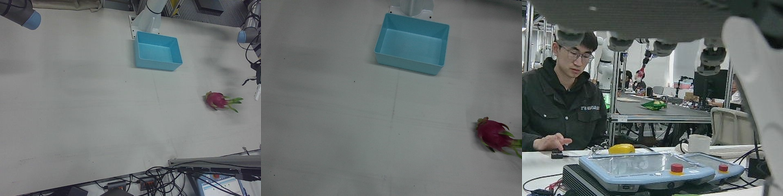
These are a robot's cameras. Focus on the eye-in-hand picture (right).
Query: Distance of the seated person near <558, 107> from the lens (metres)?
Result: 1.462
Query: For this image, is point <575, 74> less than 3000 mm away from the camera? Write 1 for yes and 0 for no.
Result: 1
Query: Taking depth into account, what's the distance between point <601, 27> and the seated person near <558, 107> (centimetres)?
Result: 142.3
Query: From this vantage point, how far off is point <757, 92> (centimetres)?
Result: 8.6
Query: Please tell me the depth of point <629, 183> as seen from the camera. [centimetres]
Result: 65.6
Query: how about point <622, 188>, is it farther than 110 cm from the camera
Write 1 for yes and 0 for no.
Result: 0
